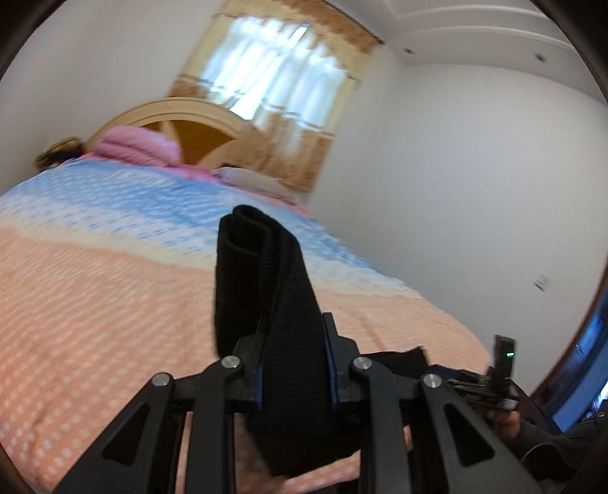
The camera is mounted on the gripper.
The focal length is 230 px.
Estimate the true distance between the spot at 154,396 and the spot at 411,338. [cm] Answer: 57.8 centimetres.
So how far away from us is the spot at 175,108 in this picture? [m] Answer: 1.308 metres.
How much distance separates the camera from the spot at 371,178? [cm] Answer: 208.9 centimetres.
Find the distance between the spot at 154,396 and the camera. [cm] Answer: 5.4 centimetres.
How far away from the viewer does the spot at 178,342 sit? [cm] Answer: 27.9 centimetres.
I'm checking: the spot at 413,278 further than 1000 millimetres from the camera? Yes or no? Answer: Yes.
